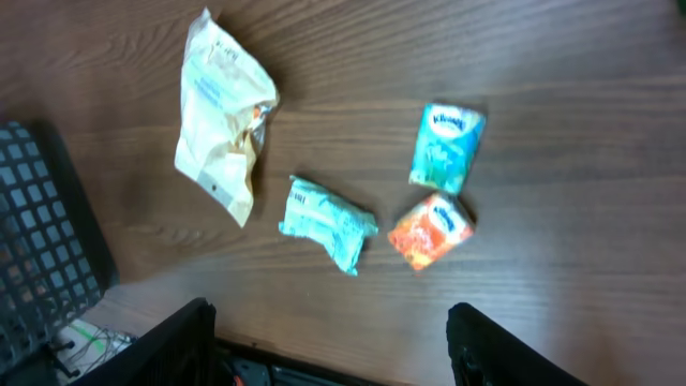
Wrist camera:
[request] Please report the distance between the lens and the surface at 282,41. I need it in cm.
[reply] 37.0cm.
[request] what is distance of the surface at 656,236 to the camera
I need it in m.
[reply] 0.281m.
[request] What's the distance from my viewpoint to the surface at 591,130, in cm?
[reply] 27.8cm.
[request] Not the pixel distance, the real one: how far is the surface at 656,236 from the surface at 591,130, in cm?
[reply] 10.3cm.
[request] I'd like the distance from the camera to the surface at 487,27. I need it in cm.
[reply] 28.6cm.
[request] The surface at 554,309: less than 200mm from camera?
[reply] No.
